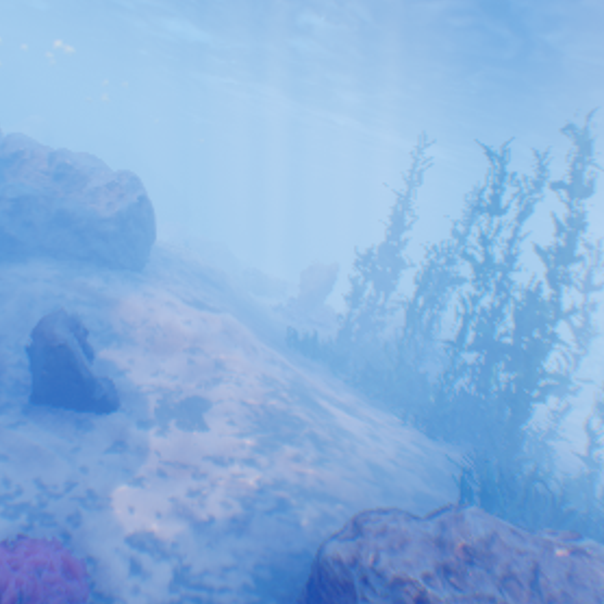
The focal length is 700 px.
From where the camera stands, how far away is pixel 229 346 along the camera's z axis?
16.1m

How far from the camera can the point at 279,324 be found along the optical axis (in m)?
26.1

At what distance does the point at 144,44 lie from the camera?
44.9 m

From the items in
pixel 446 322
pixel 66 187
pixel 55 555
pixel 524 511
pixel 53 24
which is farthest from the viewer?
pixel 53 24

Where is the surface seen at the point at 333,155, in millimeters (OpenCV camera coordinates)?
(2995, -15225, 71016)

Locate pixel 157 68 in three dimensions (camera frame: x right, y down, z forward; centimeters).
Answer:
(-1155, -1874, 5251)

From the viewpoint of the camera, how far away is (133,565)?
1023cm

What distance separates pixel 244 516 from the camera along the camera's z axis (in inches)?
450

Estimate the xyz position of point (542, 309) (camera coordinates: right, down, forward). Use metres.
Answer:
(5.00, -0.02, 16.33)

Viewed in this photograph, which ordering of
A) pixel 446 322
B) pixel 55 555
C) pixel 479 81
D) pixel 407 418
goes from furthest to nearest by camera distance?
pixel 446 322 → pixel 479 81 → pixel 407 418 → pixel 55 555

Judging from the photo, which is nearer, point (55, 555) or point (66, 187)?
point (55, 555)

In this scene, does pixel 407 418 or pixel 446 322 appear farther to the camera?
pixel 446 322

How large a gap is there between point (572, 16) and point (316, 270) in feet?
46.1

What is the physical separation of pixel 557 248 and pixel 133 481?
396 inches

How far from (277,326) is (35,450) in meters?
14.3

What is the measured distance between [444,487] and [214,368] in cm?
487

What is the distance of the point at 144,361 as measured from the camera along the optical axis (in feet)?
49.2

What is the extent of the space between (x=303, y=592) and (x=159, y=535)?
224 centimetres

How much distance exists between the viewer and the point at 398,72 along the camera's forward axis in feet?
111

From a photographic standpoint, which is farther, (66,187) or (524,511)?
(66,187)

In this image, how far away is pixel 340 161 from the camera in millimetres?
74513

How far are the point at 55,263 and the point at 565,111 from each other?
24753 millimetres

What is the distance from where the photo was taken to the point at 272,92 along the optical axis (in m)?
48.2
